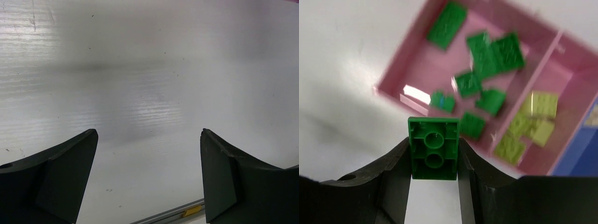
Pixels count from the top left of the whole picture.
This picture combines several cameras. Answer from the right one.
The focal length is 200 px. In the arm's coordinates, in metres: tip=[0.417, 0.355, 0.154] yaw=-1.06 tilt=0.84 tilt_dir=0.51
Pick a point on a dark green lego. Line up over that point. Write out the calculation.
Dark green lego: pixel (433, 147)
Spot straight below the gripper: (434, 142)
Error right in the picture ~ 0.000 m
Error up in the picture ~ 0.000 m
Picture right, in the arm's axes = (cos(yaw), sin(yaw)) = (cos(-1.06), sin(-1.06)) = (0.489, -0.872)
Picture up, in the arm's axes = (-sin(yaw), cos(yaw)) = (0.872, 0.489)
Move = error right * picture right + error up * picture up = 0.000 * (0.489, -0.872) + 0.000 * (0.872, 0.489) = (0.000, 0.000) m
Goal = tip + move = (0.417, 0.355) + (0.000, 0.000) = (0.417, 0.355) m
Length of the move = sqrt(0.000**2 + 0.000**2) = 0.000 m
Lined up before moving (within 0.02 m)? 0.000 < 0.02, so yes
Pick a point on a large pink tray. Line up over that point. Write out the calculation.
Large pink tray: pixel (409, 73)
Spot straight below the gripper: (434, 142)
Error right in the picture ~ -0.043 m
Error up in the picture ~ 0.079 m
Picture right, in the arm's axes = (cos(yaw), sin(yaw)) = (cos(-1.06), sin(-1.06)) = (0.489, -0.872)
Picture up, in the arm's axes = (-sin(yaw), cos(yaw)) = (0.872, 0.489)
Move = error right * picture right + error up * picture up = -0.043 * (0.489, -0.872) + 0.079 * (0.872, 0.489) = (0.048, 0.076) m
Goal = tip + move = (0.417, 0.355) + (0.048, 0.076) = (0.465, 0.431) m
Length of the move = sqrt(0.048**2 + 0.076**2) = 0.090 m
Lined up before moving (within 0.02 m)? 0.090 >= 0.02, so no
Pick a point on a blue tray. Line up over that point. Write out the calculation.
Blue tray: pixel (582, 148)
Spot straight below the gripper: (434, 142)
Error right in the picture ~ 0.210 m
Error up in the picture ~ -0.030 m
Picture right, in the arm's axes = (cos(yaw), sin(yaw)) = (cos(-1.06), sin(-1.06)) = (0.489, -0.872)
Picture up, in the arm's axes = (-sin(yaw), cos(yaw)) = (0.872, 0.489)
Move = error right * picture right + error up * picture up = 0.210 * (0.489, -0.872) + (-0.030) * (0.872, 0.489) = (0.077, -0.198) m
Goal = tip + move = (0.417, 0.355) + (0.077, -0.198) = (0.494, 0.157) m
Length of the move = sqrt(0.077**2 + (-0.198)**2) = 0.212 m
Lined up before moving (within 0.02 m)? 0.212 >= 0.02, so no
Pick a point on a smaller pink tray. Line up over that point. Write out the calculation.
Smaller pink tray: pixel (573, 73)
Spot straight below the gripper: (434, 142)
Error right in the picture ~ 0.195 m
Error up in the picture ~ 0.079 m
Picture right, in the arm's axes = (cos(yaw), sin(yaw)) = (cos(-1.06), sin(-1.06)) = (0.489, -0.872)
Picture up, in the arm's axes = (-sin(yaw), cos(yaw)) = (0.872, 0.489)
Move = error right * picture right + error up * picture up = 0.195 * (0.489, -0.872) + 0.079 * (0.872, 0.489) = (0.164, -0.131) m
Goal = tip + move = (0.417, 0.355) + (0.164, -0.131) = (0.581, 0.224) m
Length of the move = sqrt(0.164**2 + (-0.131)**2) = 0.210 m
Lined up before moving (within 0.02 m)? 0.210 >= 0.02, so no
